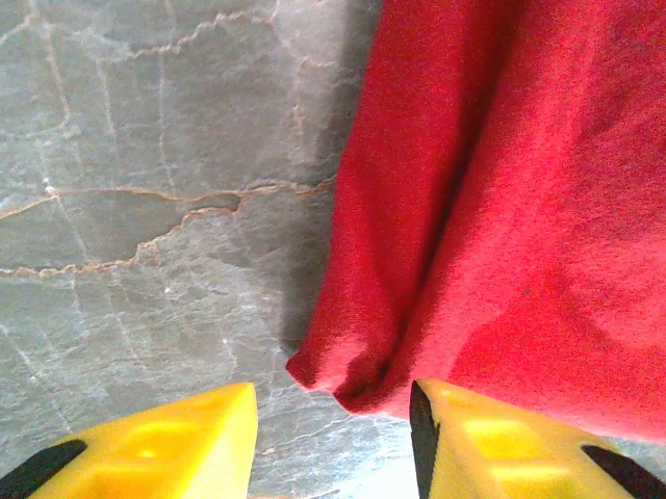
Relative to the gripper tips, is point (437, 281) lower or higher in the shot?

higher

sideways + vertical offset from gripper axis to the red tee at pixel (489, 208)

3.3 cm right / 4.2 cm up

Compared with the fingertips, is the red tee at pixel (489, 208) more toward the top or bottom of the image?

top

